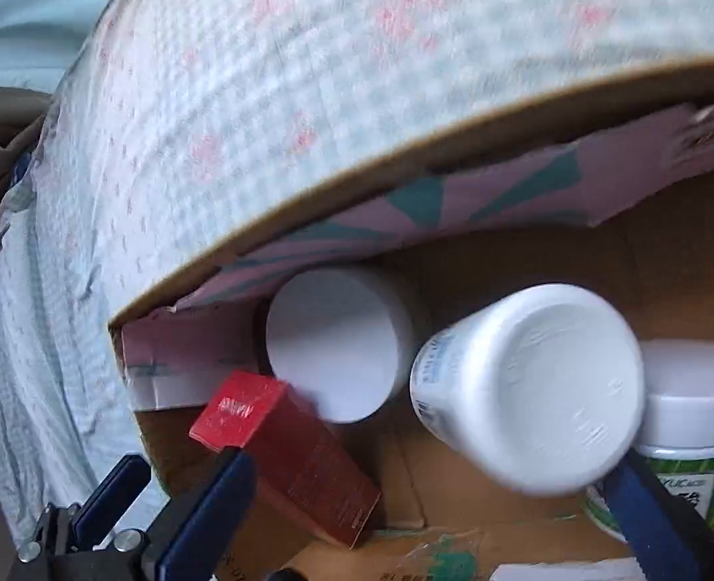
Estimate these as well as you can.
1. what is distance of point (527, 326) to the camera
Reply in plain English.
It's roughly 8.1 cm from the lens.
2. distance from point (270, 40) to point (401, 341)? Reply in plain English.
Just about 20.8 cm.
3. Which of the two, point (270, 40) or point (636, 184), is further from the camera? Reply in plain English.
My answer is point (270, 40).
